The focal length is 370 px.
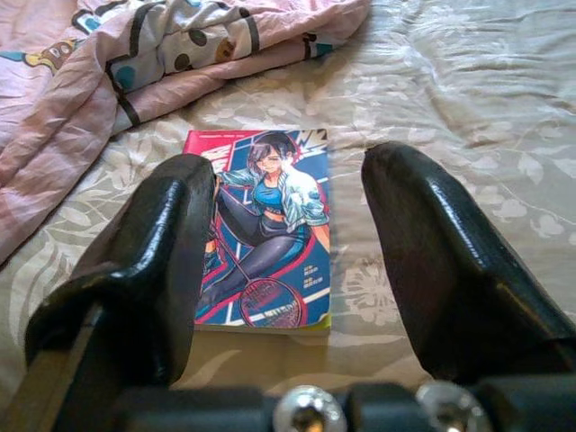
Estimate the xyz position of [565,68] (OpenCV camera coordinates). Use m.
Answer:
(0.337, -0.171, 0.426)

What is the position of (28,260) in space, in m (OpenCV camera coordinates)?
(-0.215, 0.041, 0.302)

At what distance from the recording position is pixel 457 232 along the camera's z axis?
0.06 meters

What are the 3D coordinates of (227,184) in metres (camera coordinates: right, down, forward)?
(-0.052, -0.024, 0.328)

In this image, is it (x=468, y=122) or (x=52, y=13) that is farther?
(x=52, y=13)

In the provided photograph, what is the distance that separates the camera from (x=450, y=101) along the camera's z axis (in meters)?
0.40

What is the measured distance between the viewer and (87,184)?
0.35 m

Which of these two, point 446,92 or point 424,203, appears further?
point 446,92

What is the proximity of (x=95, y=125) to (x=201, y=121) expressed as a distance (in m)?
0.11

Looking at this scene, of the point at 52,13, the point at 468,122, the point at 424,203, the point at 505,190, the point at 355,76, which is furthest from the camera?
the point at 52,13

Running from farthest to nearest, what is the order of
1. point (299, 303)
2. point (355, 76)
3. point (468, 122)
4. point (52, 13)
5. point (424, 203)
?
1. point (52, 13)
2. point (355, 76)
3. point (468, 122)
4. point (299, 303)
5. point (424, 203)

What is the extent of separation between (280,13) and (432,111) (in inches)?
8.49

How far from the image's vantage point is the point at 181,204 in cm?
6.7

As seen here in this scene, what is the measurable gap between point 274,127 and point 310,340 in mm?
227

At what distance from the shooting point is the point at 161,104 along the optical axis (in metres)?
0.40

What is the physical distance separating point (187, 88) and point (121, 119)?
81 mm

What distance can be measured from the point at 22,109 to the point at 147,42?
141 millimetres

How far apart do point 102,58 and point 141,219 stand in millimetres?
376

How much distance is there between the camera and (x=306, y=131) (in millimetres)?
365

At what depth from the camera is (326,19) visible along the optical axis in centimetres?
42.6

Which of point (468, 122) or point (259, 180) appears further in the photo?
point (468, 122)

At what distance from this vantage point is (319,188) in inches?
12.61

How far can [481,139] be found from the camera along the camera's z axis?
36.2 centimetres
